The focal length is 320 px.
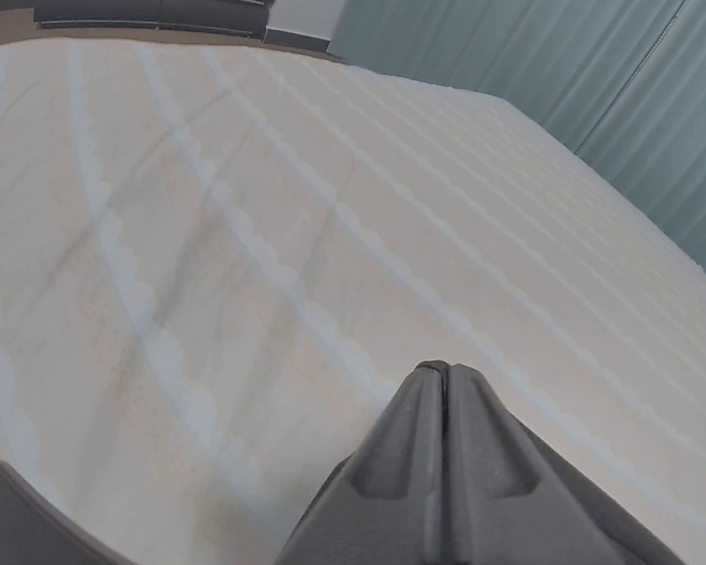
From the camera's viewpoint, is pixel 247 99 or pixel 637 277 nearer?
pixel 247 99

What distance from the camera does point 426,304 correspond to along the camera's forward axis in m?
0.22

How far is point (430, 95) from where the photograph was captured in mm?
571

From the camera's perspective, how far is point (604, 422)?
193mm

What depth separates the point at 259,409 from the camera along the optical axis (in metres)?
0.15

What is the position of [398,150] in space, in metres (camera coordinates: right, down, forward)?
(0.048, -0.150, 0.349)

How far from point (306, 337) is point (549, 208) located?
41.6cm

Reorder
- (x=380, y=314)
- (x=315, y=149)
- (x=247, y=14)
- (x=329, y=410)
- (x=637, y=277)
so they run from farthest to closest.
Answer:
(x=247, y=14) → (x=637, y=277) → (x=315, y=149) → (x=380, y=314) → (x=329, y=410)

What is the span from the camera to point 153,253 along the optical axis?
176 millimetres

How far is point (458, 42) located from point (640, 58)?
0.85m

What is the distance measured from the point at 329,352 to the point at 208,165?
162 mm

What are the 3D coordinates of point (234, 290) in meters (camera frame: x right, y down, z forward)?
(-0.065, 0.006, 0.181)

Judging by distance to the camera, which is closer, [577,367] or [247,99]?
[577,367]

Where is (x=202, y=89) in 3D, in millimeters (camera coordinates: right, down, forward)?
(-161, -179, 285)

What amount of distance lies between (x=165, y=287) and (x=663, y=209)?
1.48 m

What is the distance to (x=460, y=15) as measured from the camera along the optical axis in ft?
3.73

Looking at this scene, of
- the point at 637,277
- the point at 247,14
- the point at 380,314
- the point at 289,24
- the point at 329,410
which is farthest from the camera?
the point at 289,24

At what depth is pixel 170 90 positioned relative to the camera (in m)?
0.27

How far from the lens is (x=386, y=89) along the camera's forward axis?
48.7 centimetres

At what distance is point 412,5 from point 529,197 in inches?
62.76

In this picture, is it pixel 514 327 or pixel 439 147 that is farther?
pixel 439 147

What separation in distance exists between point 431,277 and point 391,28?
6.035ft

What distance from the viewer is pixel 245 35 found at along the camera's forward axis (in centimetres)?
147.4
